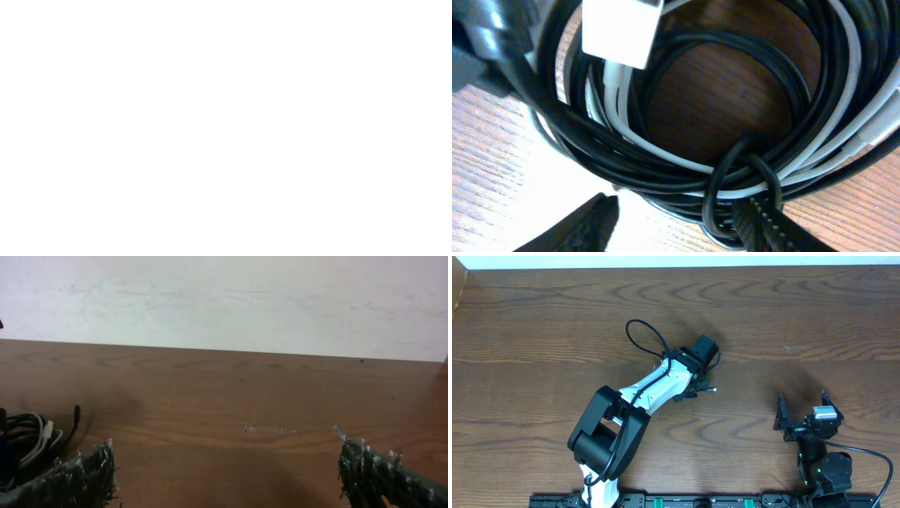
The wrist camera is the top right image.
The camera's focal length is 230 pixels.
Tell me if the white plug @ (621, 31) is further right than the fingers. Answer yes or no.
no
